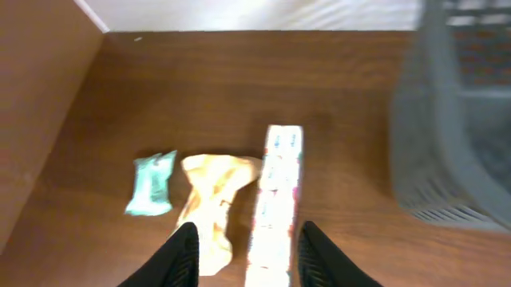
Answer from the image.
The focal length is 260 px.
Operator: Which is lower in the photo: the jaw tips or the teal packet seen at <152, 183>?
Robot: the jaw tips
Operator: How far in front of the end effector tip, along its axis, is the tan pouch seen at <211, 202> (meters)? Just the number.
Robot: 0.278
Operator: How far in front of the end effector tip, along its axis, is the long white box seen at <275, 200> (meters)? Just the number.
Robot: 0.238
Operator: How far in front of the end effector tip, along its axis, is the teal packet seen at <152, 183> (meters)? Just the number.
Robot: 0.307
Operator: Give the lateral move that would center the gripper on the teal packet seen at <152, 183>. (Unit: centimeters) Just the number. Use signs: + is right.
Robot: -18.2
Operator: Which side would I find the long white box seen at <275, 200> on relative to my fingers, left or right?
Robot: right
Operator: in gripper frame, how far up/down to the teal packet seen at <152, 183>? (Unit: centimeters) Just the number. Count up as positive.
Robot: -19.1
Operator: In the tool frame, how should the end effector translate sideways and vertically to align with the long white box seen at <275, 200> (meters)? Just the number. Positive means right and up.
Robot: [0.029, -0.172]
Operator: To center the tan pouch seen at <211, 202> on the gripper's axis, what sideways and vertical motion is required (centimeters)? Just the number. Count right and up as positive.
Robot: [-7.4, -20.9]
